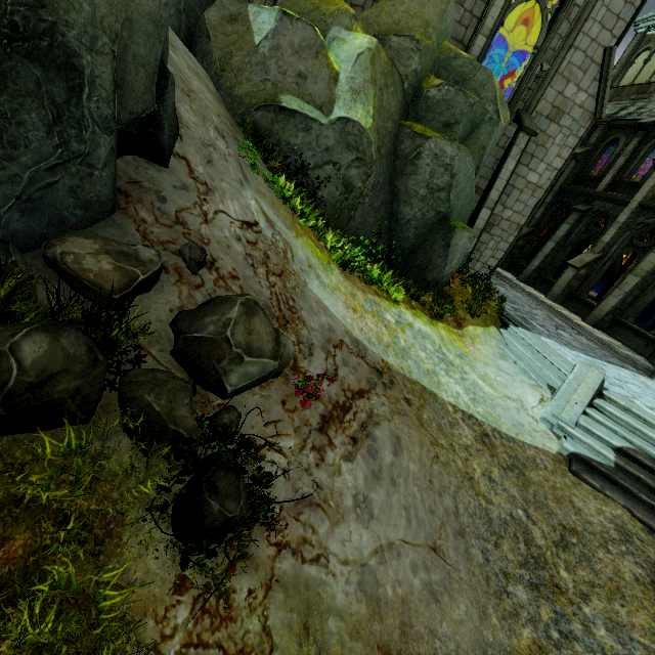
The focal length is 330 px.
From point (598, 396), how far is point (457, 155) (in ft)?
23.8

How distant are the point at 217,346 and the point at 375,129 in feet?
23.9

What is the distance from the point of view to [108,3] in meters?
2.77

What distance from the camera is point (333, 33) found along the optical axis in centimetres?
788

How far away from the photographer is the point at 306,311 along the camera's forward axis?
513cm

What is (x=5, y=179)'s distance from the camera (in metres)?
2.62

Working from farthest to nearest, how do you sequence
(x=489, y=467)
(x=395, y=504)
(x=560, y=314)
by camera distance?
(x=560, y=314) → (x=489, y=467) → (x=395, y=504)

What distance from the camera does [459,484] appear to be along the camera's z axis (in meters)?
5.16

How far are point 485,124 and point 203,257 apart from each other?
10.4m

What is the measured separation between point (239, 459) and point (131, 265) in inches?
88.0

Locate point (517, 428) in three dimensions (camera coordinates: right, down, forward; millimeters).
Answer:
(4078, 2166, 7035)

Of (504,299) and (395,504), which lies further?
(504,299)

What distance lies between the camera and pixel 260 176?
6.22 metres

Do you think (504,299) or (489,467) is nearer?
(489,467)

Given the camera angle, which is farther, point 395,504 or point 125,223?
point 395,504

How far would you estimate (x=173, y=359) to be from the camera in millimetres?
3326

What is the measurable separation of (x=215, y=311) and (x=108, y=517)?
6.13 ft

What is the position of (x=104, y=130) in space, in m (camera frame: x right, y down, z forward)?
(-2.10, -1.86, 3.09)

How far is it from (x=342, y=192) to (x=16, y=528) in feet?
26.8

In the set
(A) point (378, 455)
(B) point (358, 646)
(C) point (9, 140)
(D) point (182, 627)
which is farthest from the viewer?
(A) point (378, 455)

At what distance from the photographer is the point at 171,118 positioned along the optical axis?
13.7 feet

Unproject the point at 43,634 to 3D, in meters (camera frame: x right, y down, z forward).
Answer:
(-1.62, 1.75, 1.87)

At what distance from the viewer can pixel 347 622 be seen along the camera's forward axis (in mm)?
3014
